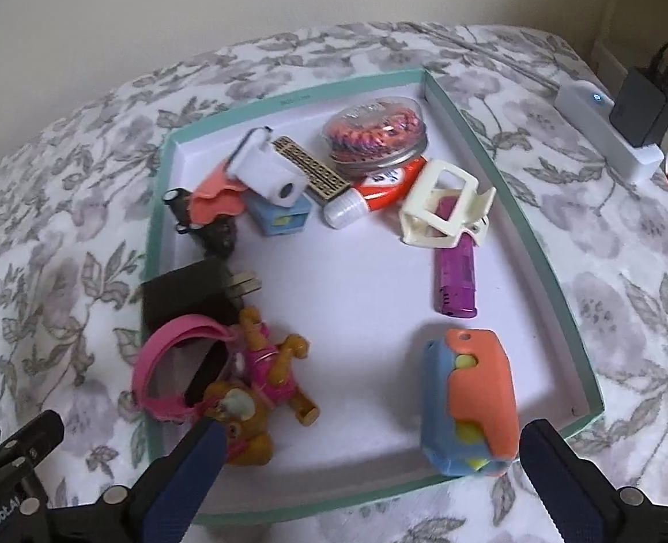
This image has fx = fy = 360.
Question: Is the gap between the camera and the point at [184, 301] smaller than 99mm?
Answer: nope

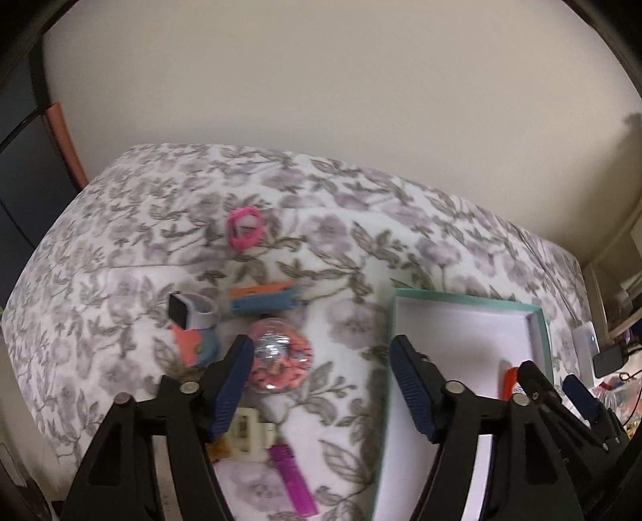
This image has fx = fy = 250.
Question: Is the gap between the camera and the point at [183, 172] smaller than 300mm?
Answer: nope

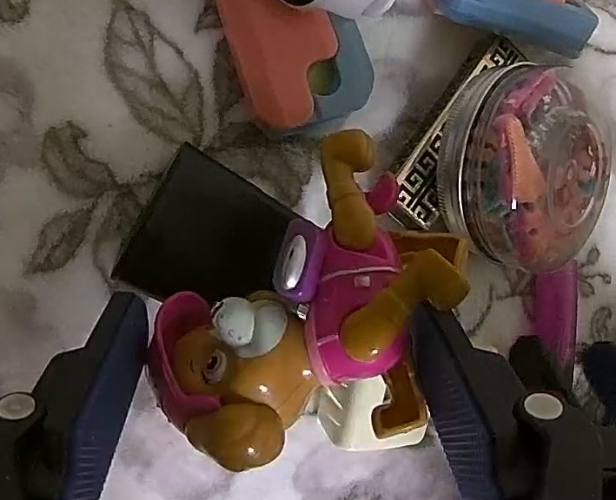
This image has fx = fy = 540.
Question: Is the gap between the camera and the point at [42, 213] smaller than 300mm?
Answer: yep

